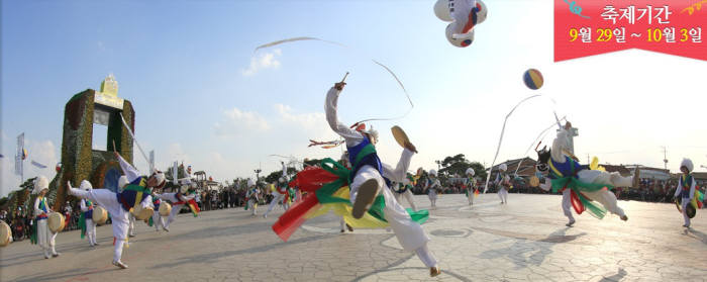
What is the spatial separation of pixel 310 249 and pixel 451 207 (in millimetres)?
10606

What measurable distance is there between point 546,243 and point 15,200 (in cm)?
2008

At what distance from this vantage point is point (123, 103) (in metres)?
19.7

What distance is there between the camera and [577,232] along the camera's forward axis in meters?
8.13

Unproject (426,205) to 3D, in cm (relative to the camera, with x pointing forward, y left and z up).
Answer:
(1809, -385, -340)

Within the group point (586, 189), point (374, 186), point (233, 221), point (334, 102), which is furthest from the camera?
point (233, 221)

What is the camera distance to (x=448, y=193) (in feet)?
121

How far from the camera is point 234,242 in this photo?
8539 mm

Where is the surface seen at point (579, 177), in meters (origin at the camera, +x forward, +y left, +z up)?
(8.33, -5.46, -0.88)

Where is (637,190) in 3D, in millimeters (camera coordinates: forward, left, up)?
(23875, -19731, -3435)

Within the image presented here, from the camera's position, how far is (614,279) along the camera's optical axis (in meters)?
4.51

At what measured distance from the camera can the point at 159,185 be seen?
7.19 meters

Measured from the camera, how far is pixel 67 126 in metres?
16.9

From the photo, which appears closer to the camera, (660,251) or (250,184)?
(660,251)

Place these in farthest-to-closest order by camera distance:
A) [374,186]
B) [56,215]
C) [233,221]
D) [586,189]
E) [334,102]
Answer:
[233,221]
[586,189]
[56,215]
[334,102]
[374,186]

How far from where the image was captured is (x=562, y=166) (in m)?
8.69

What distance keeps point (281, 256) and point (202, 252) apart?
2044 mm

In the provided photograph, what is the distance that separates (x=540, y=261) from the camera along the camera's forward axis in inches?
216

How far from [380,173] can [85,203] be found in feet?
32.0

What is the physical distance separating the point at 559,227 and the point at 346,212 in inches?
275

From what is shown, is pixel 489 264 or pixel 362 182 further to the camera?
pixel 489 264

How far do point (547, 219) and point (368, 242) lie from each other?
662 centimetres

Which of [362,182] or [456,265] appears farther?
[456,265]
